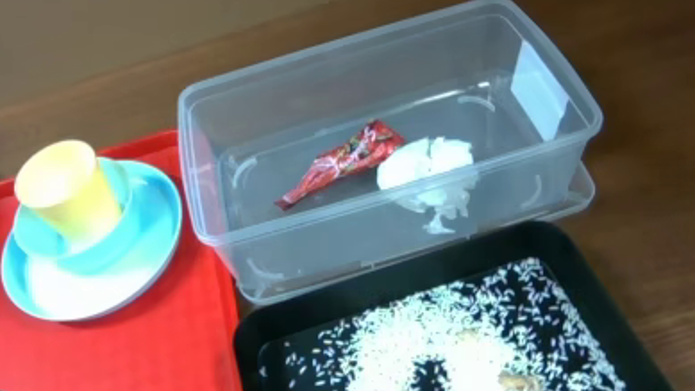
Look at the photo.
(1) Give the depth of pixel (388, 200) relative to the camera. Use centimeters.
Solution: about 43.1 cm
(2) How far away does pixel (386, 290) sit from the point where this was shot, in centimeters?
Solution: about 47.5 cm
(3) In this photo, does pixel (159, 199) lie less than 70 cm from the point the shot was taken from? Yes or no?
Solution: yes
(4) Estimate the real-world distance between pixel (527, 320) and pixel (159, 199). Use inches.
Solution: about 13.9 in
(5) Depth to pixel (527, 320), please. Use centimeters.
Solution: about 45.7 cm
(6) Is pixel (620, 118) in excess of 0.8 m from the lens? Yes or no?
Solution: no
